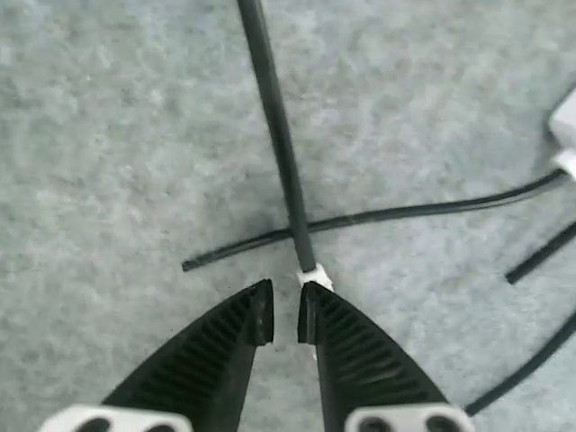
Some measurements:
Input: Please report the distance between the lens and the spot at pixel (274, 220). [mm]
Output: That's 141 millimeters.
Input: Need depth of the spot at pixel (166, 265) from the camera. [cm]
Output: Close to 14.1 centimeters.
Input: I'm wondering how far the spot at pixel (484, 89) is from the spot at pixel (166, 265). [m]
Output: Around 0.121 meters.
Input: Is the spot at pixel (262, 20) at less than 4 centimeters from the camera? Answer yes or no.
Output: no
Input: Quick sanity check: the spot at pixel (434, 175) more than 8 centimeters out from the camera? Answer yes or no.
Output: yes
